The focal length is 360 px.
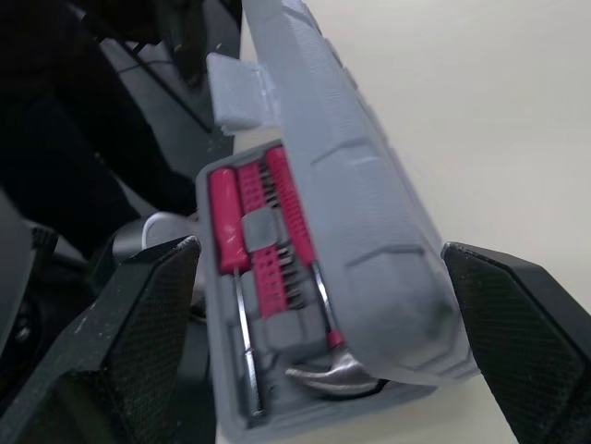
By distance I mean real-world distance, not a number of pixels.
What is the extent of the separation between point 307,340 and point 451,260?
0.139 m

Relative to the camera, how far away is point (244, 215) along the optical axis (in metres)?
0.277

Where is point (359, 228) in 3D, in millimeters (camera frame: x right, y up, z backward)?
(18, -1, -100)

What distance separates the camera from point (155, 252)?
0.081m

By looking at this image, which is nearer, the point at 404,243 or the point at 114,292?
the point at 114,292

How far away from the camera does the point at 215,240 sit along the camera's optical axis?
272mm

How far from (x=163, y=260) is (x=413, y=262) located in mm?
61

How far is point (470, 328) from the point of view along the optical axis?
8.5 centimetres

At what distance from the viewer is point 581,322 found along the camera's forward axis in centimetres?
6.0

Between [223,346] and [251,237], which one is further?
[251,237]

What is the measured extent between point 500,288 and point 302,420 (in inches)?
6.01

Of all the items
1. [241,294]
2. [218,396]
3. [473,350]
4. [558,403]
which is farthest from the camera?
[241,294]

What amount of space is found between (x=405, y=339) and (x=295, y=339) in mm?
132

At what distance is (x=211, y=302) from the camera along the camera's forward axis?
237 mm

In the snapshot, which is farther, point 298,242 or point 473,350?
point 298,242

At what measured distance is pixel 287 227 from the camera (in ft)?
0.847

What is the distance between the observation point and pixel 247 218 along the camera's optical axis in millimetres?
267

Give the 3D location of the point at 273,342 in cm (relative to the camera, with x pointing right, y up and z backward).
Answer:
(-1.2, -6.9, -21.5)

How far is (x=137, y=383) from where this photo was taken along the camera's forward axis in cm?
6.2

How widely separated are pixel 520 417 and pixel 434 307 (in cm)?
2.9

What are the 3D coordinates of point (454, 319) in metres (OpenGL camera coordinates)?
(0.041, -0.024, -0.092)

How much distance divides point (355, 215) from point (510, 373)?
52 millimetres

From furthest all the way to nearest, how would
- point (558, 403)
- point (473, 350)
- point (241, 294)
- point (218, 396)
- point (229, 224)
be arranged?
point (229, 224)
point (241, 294)
point (218, 396)
point (473, 350)
point (558, 403)
